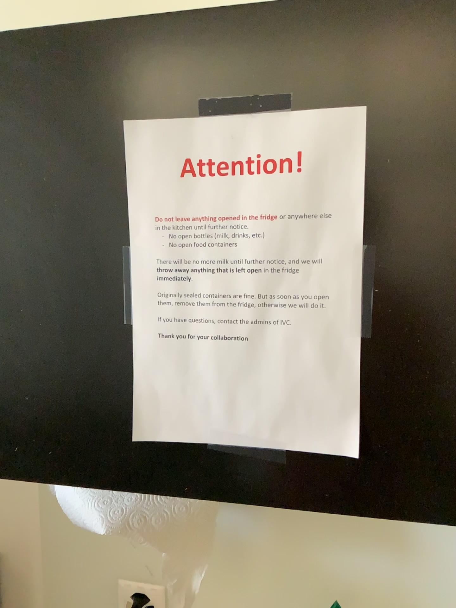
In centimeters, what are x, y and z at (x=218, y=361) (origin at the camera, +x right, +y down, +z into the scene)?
(-1, 6, 47)

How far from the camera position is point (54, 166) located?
0.48m

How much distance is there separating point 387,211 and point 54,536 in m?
0.86

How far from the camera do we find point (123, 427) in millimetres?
494

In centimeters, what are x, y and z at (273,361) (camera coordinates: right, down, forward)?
(4, 6, 46)

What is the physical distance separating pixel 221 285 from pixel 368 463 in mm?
204

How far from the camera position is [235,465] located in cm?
48

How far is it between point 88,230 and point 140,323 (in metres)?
0.10

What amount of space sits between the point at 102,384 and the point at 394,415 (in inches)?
10.8

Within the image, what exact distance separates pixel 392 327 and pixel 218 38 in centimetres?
29

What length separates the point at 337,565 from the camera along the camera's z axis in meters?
0.82

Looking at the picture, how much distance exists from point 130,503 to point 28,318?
328 millimetres

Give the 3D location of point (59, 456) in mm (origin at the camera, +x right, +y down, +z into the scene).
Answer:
(-171, 162, 518)

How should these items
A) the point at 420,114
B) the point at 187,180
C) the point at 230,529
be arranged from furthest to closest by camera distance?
the point at 230,529 > the point at 187,180 > the point at 420,114

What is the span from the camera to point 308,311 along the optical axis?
1.46 feet

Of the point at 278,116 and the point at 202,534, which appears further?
the point at 202,534

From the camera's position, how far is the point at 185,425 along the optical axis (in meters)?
0.48

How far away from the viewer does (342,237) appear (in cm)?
43

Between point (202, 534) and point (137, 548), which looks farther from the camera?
point (137, 548)

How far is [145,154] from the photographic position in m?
0.46

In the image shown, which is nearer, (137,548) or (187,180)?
(187,180)

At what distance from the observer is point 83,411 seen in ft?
1.65

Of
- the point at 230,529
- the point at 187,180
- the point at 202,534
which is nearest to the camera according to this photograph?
the point at 187,180
